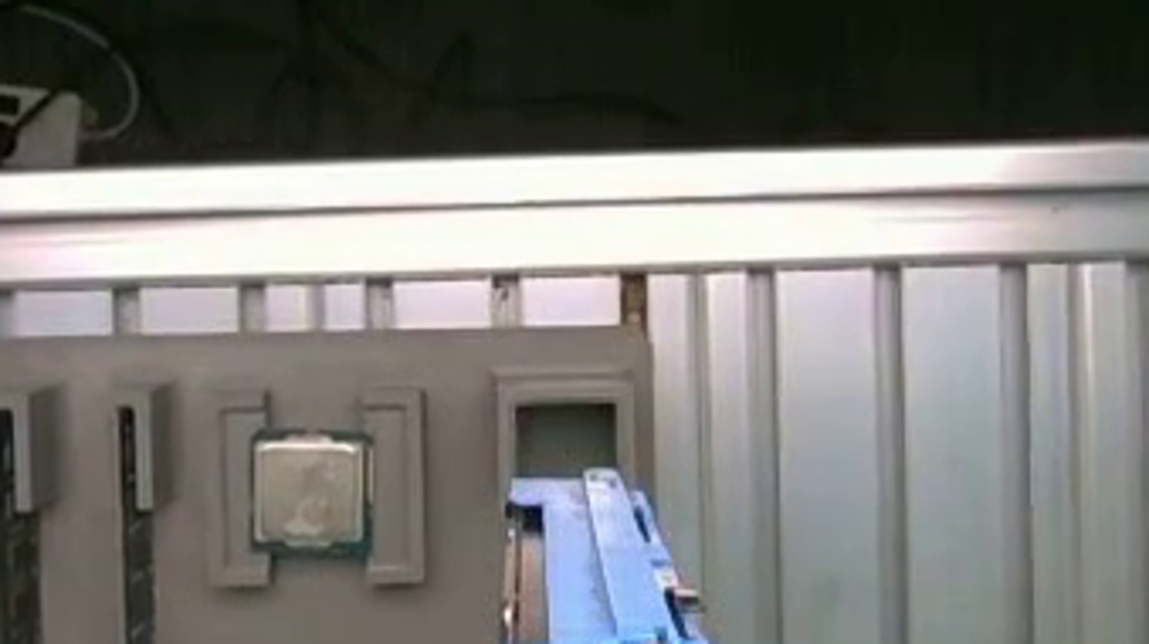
Question: Judging by the image, how wide do you think the square silver chip is (metres)? Round it. Leave out the unit.
Answer: 0.03

Question: Give the depth of the square silver chip relative to the camera. Use metres. Round it. Leave out the unit.
Answer: 0.40

